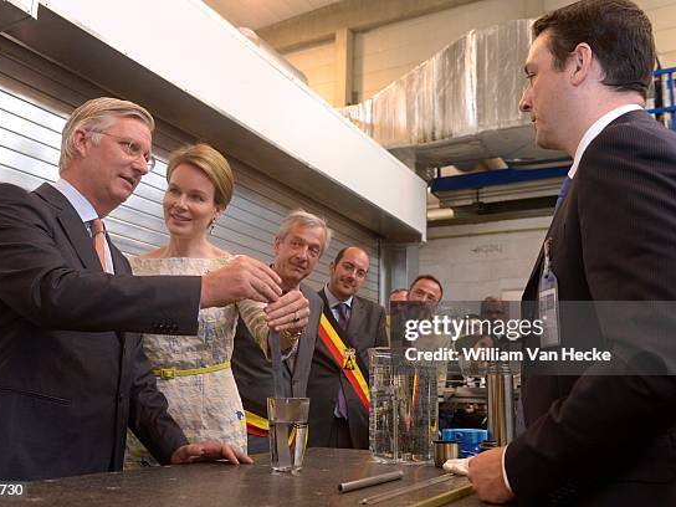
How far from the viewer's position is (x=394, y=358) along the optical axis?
125 centimetres

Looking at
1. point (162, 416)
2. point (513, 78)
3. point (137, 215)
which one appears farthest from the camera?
point (513, 78)

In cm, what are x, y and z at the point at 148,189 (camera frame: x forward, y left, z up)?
(296, 88, 30)

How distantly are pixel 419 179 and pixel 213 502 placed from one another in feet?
15.1

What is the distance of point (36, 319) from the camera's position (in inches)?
40.7

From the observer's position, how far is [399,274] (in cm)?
538

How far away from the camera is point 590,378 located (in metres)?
0.76

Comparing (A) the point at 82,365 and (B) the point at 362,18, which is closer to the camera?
(A) the point at 82,365

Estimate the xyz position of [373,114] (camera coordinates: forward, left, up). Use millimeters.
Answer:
(5044, -279, 1093)

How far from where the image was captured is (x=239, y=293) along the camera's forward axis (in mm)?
1109

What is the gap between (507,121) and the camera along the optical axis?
439cm

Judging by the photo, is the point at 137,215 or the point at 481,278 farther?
the point at 481,278

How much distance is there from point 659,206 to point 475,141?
403 centimetres

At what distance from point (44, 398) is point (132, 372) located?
0.20 meters

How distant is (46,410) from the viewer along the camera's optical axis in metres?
1.06

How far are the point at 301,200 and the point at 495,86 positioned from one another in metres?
1.56

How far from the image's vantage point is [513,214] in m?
5.81

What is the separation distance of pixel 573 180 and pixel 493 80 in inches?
149

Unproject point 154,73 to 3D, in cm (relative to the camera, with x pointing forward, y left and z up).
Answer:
(254, 74, 72)

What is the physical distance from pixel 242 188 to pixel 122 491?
2.96 meters

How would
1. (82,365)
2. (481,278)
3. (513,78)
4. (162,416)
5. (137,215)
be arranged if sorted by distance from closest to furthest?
(82,365) → (162,416) → (137,215) → (513,78) → (481,278)

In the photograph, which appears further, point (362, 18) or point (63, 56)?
point (362, 18)

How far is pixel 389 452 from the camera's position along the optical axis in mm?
1218
